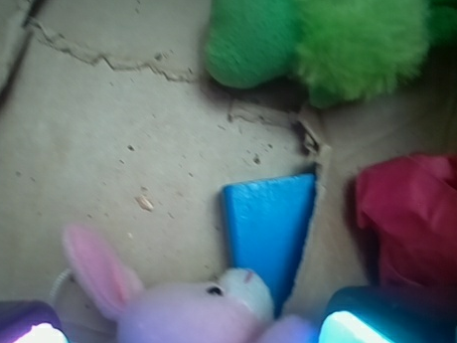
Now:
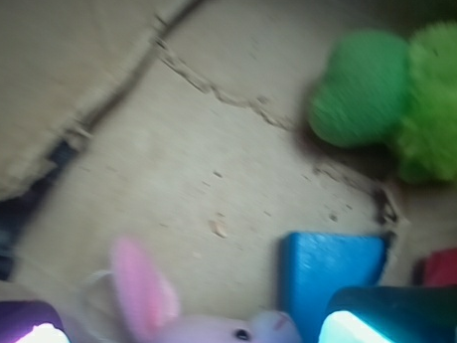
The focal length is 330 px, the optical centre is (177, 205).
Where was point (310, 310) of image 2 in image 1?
[255, 260]
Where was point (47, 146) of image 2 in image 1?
out of view
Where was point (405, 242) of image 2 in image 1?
[331, 167]
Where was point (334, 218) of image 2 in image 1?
[257, 161]
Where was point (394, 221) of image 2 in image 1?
[317, 150]
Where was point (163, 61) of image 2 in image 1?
[41, 41]
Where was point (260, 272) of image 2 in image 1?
[199, 236]
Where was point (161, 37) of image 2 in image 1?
[31, 16]
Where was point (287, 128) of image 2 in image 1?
[190, 81]
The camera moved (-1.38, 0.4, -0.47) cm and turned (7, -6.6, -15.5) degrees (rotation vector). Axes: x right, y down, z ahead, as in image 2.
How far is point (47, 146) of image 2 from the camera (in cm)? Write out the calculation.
In image 1: out of view, so can't triangulate
Depth by eye ≈ 10.4 cm
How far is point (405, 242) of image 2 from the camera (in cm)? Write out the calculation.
In image 1: (331, 167)
Lens distortion: too large to triangulate
Depth by eye ≈ 11.1 cm
